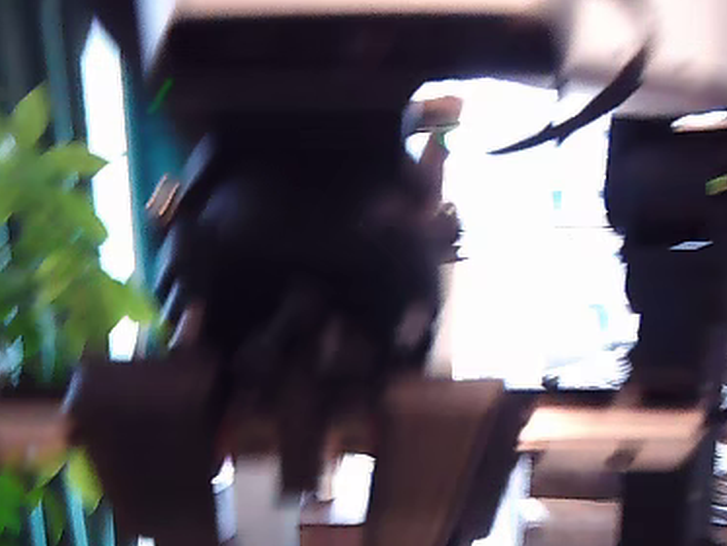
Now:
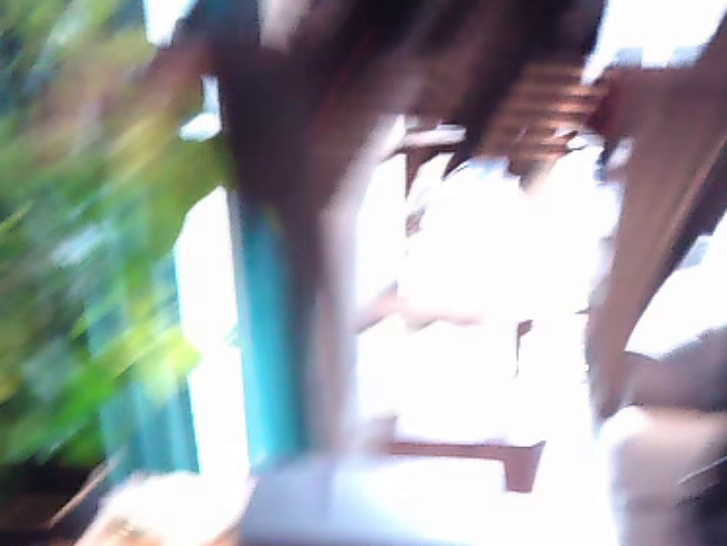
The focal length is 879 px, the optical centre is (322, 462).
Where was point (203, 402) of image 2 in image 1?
hidden
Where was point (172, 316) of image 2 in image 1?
hidden
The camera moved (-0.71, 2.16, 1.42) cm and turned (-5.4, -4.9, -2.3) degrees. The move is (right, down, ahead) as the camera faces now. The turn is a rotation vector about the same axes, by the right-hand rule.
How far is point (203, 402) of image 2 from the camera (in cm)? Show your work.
Match in image 1: hidden, so can't triangulate
Estimated depth ≈ 86.1 cm
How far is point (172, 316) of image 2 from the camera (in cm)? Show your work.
Match in image 1: hidden, so can't triangulate
Estimated depth ≈ 79.1 cm
